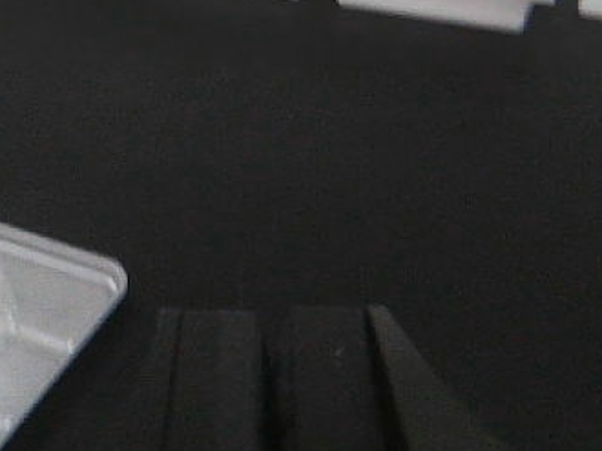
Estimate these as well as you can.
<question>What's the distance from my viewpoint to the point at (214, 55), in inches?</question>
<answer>roughly 22.8 inches</answer>
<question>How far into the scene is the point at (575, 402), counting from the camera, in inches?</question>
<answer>roughly 15.2 inches</answer>
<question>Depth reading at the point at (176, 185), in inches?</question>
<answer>roughly 19.3 inches</answer>
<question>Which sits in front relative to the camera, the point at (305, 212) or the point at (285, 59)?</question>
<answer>the point at (305, 212)</answer>
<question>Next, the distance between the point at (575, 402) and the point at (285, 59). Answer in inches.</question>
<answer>roughly 11.3 inches</answer>
